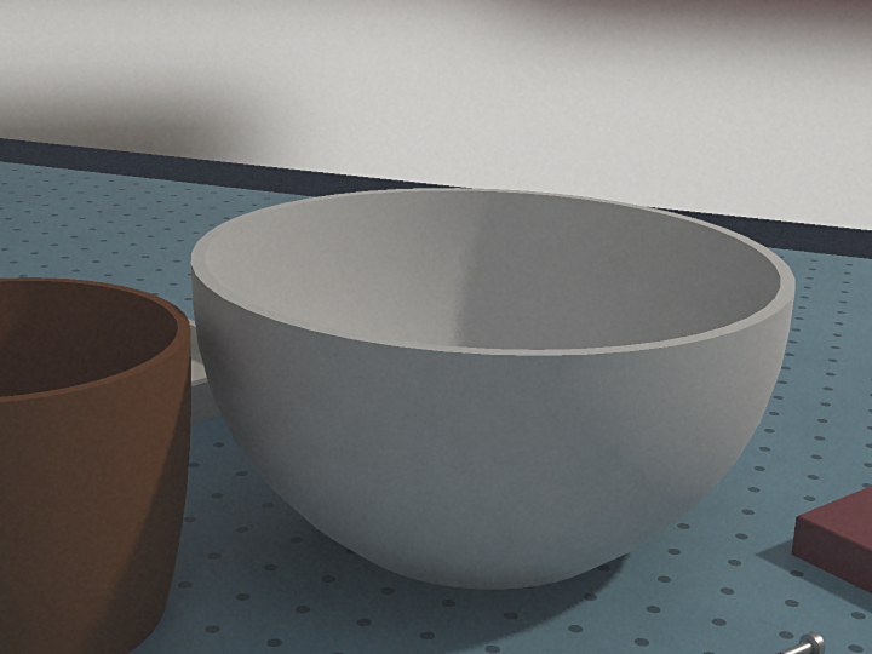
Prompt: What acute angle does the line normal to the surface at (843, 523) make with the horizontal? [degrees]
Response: 90°

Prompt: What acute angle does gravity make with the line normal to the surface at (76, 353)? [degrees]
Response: 88°

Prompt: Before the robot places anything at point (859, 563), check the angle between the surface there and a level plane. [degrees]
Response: 90°

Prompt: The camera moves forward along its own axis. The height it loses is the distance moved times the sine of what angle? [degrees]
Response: 19°

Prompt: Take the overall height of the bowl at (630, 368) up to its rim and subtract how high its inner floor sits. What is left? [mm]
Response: 90 mm

